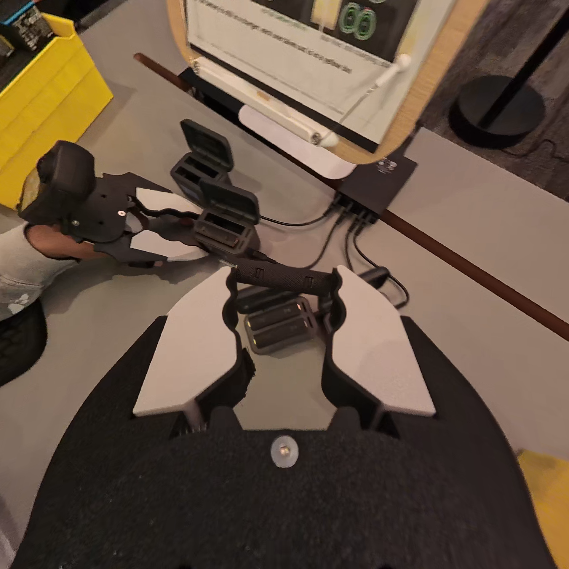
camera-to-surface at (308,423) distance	10.9 in
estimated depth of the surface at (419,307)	11.9 in
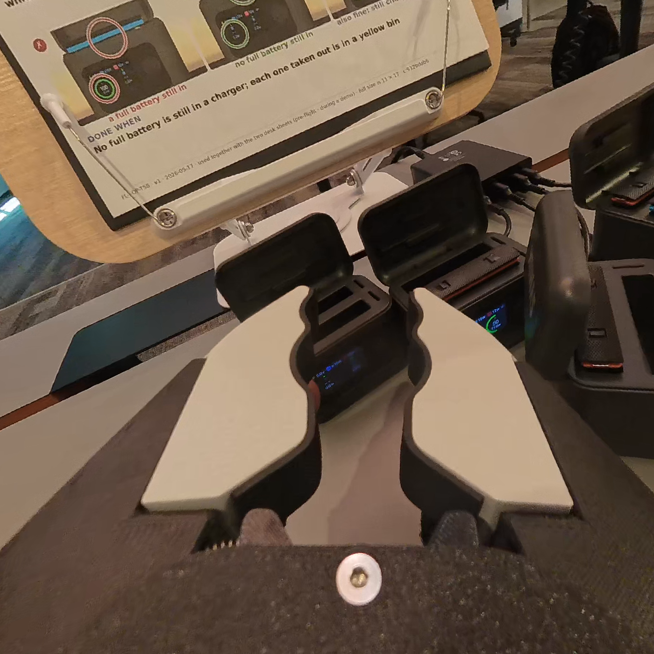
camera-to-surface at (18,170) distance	9.8 in
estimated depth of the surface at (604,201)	7.6 in
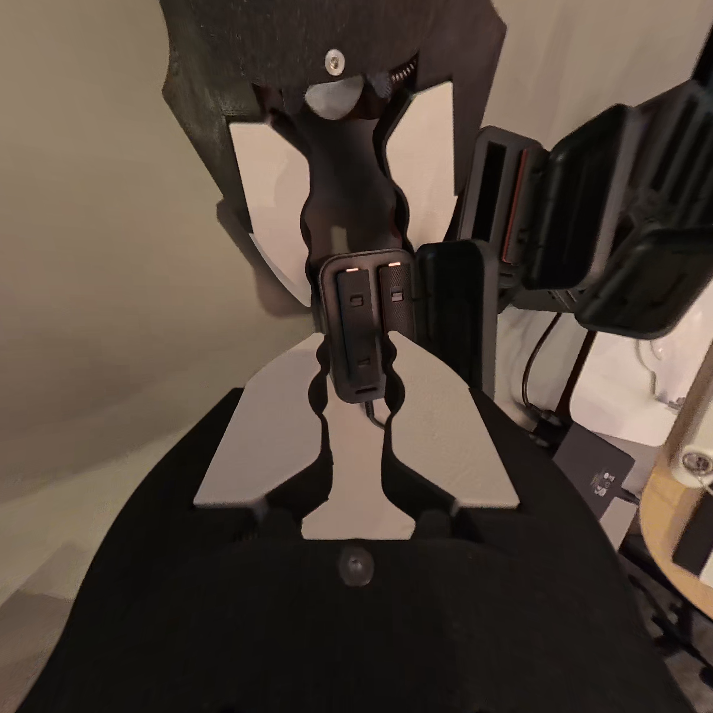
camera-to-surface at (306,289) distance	6.3 in
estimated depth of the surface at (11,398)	6.2 in
